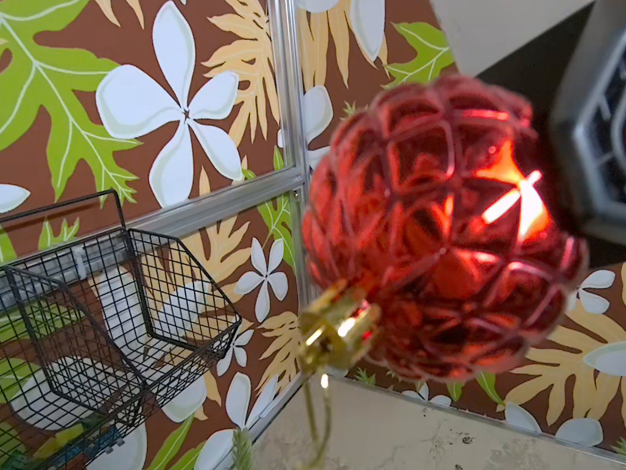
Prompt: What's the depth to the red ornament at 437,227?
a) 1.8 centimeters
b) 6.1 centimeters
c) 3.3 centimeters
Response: b) 6.1 centimeters

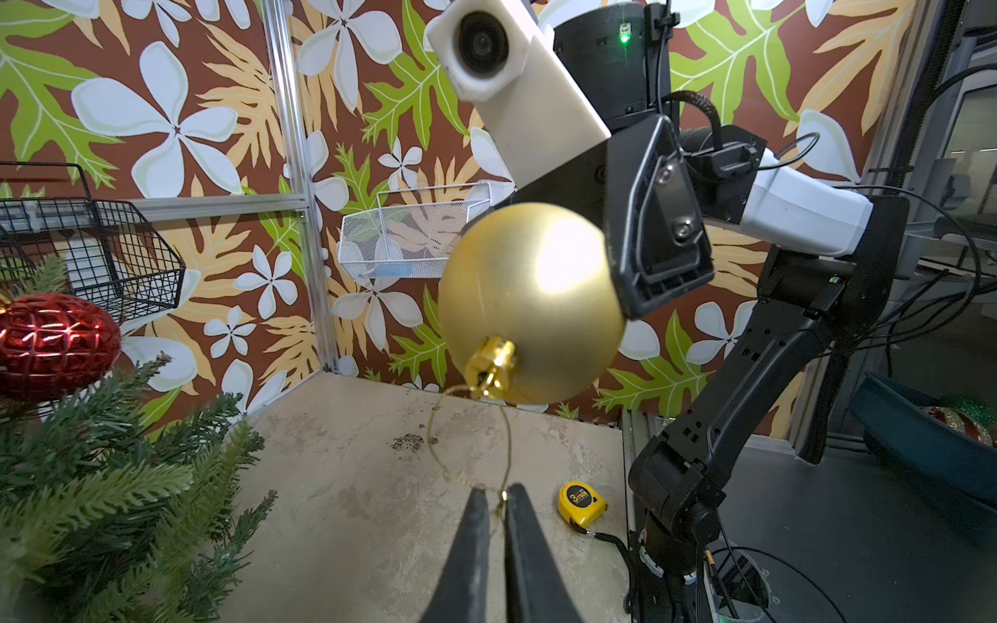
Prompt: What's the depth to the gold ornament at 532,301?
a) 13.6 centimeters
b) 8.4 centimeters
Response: b) 8.4 centimeters

